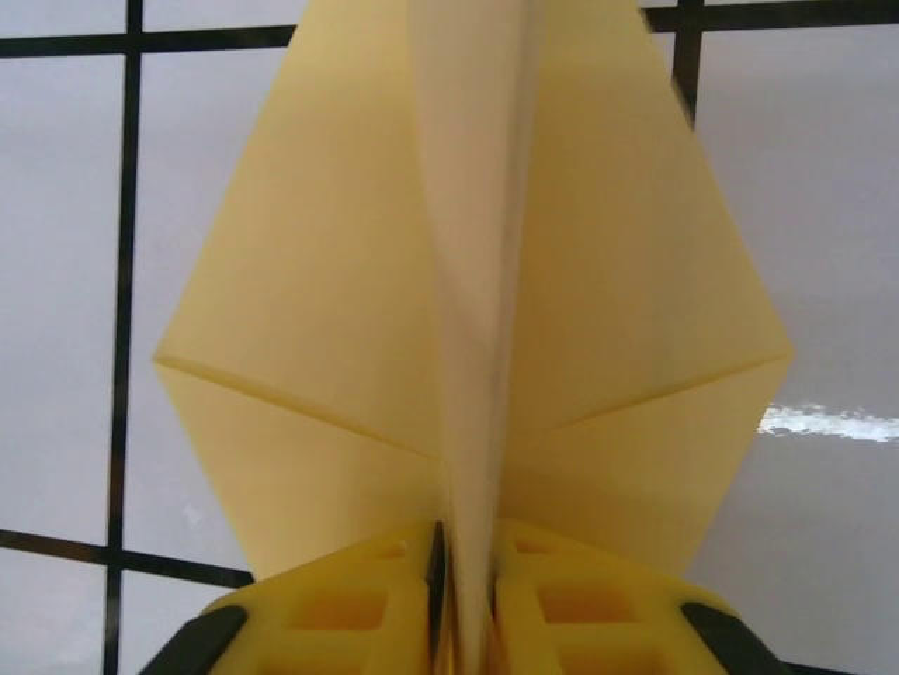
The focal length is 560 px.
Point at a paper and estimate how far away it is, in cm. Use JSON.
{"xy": [472, 256], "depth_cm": 8.9}
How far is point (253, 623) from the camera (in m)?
0.061
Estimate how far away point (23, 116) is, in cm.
11.1
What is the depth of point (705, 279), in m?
0.084
